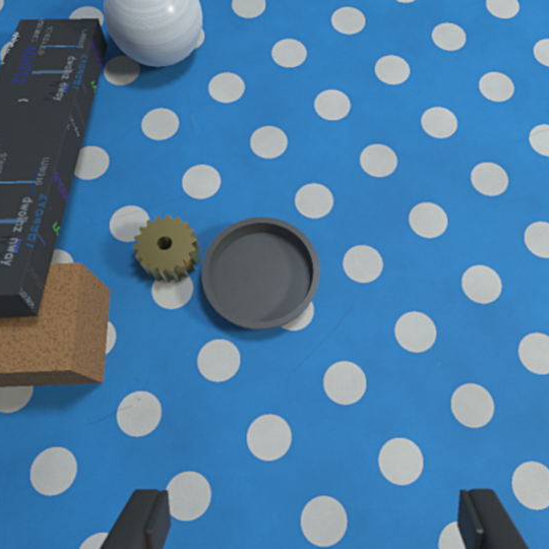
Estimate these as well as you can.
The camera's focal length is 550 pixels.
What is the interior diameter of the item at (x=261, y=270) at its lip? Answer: 0.07 meters
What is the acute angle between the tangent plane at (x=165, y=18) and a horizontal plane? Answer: 51°
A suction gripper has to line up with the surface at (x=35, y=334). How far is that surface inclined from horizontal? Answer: 0°
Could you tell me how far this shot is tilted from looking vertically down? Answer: 19°
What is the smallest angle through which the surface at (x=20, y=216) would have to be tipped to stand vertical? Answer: 75°
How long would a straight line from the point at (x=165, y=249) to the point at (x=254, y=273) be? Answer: 0.06 meters
